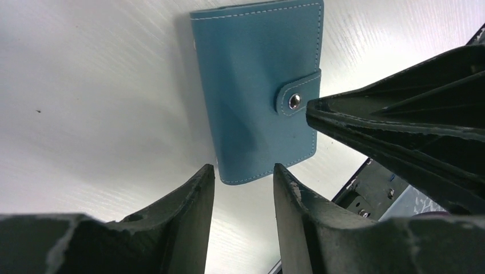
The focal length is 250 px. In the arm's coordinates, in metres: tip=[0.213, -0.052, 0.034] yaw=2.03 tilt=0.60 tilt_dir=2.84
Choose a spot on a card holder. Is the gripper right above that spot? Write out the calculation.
Card holder: pixel (258, 39)
Spot straight below the gripper: (239, 164)
Offset right in the image: about 0.010 m
Offset up in the image: about 0.072 m
Image right, in the arm's axes = (cos(yaw), sin(yaw)) = (cos(2.03), sin(2.03)) = (-0.443, 0.896)
Image up, in the arm's axes = (-sin(yaw), cos(yaw)) = (-0.896, -0.443)
Move = offset right * image right + offset up * image up = 0.010 * (-0.443, 0.896) + 0.072 * (-0.896, -0.443) = (-0.069, -0.023) m
Goal = tip + move = (0.213, -0.052) + (-0.069, -0.023) = (0.144, -0.075) m
Distance to move = sqrt((-0.069)^2 + (-0.023)^2) = 0.073 m
Lined up (within 0.02 m)? 0.073 >= 0.02, so no
